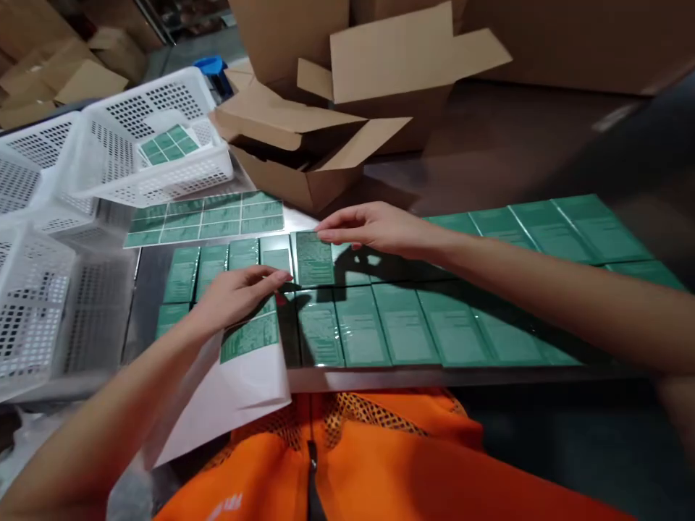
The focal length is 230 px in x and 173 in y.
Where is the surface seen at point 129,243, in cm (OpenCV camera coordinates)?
(-44.2, -4.5, 37.7)

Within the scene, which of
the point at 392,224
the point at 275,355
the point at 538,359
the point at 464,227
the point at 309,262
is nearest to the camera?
the point at 275,355

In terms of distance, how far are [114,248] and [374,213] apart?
640mm

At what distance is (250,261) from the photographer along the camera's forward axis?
1.068 ft

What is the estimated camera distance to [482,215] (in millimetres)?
362

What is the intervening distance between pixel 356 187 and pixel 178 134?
520 mm

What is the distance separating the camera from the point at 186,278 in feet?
1.028

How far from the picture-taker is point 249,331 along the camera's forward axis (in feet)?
0.700

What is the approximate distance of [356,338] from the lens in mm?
289

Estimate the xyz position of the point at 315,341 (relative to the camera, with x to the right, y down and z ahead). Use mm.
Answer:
(-40, 133, 283)

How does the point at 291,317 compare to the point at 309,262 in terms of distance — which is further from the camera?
the point at 291,317

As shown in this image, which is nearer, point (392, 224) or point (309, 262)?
point (392, 224)

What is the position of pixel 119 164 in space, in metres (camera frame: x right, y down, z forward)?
(-0.525, -0.298, 0.417)

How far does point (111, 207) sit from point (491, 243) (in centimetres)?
75.5

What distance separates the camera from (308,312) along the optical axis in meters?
0.298

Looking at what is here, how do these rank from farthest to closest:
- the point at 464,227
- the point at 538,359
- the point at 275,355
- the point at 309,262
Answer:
the point at 464,227, the point at 538,359, the point at 309,262, the point at 275,355

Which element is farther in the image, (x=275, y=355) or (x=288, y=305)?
(x=288, y=305)

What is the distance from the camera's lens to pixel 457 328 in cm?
30.1

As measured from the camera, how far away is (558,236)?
0.354m

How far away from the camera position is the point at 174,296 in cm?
30.1

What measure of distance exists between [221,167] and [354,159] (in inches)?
11.03

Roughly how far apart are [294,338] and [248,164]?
0.382m

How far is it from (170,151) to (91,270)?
0.430 meters
